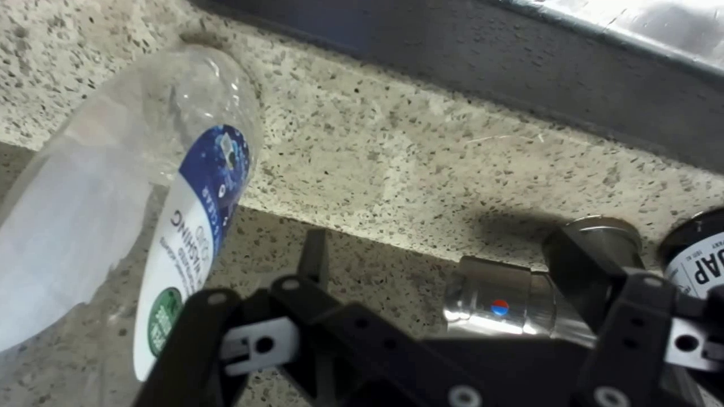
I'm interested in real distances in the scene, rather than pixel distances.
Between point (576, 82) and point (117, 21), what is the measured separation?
261 millimetres

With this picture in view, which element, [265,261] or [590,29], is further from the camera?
[590,29]

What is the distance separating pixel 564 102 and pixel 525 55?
0.053 meters

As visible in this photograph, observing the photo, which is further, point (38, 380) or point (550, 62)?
point (550, 62)

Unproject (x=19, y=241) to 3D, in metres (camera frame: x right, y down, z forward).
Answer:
(-0.108, 0.012, 0.130)

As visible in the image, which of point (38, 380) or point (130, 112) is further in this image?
point (38, 380)

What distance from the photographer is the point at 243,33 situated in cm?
19.3

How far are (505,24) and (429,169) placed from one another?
0.446 ft

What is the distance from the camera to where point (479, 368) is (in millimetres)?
86

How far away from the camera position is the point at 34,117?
243 mm

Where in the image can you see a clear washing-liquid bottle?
[192, 226]

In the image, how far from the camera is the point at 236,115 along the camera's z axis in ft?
0.669

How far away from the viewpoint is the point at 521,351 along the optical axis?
0.092 m

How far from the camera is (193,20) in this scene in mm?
191

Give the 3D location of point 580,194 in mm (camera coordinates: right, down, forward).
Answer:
(124, -6, 239)

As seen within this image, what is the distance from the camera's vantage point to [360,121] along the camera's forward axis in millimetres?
220

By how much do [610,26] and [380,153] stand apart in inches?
9.04

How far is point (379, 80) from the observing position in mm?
202
